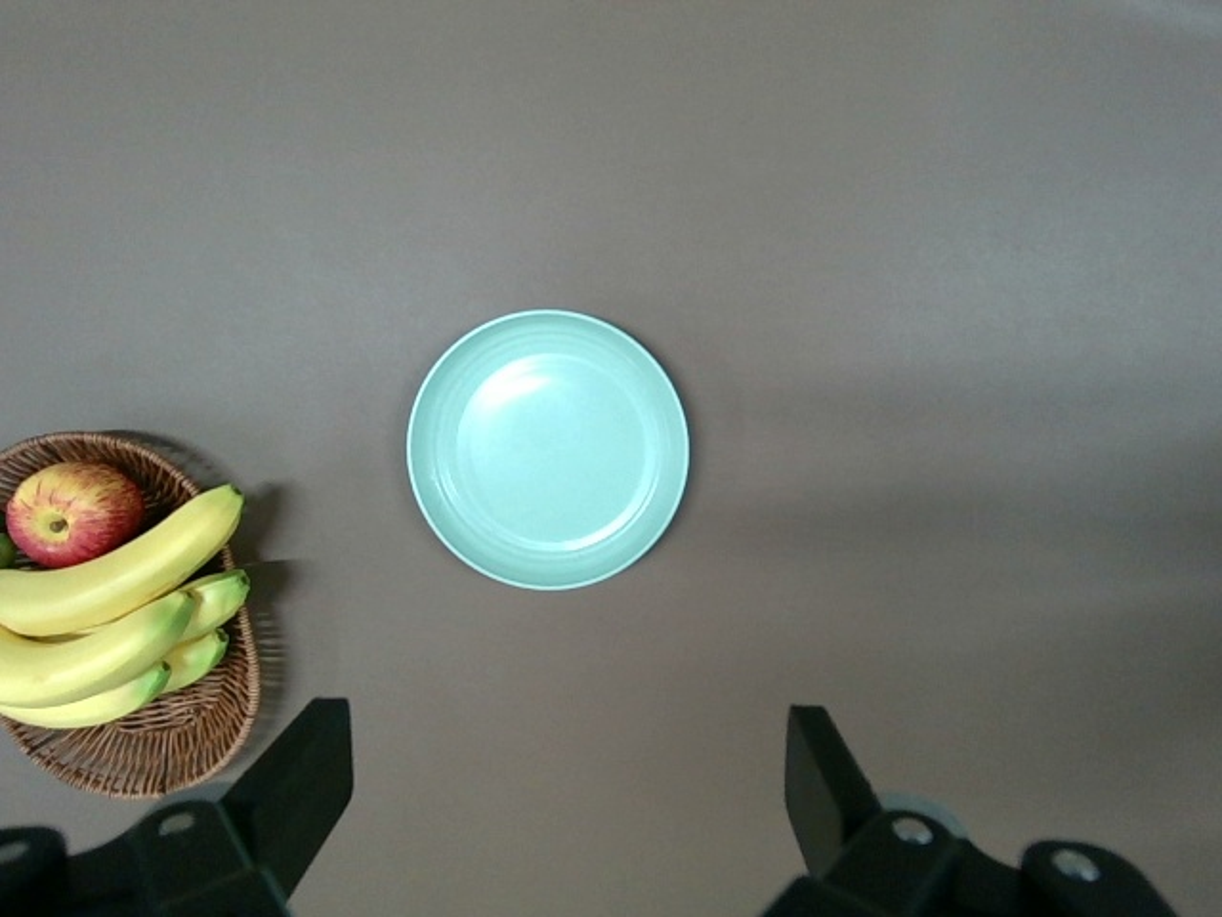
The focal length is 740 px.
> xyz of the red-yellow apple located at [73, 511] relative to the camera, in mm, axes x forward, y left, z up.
(483, 358, -29)
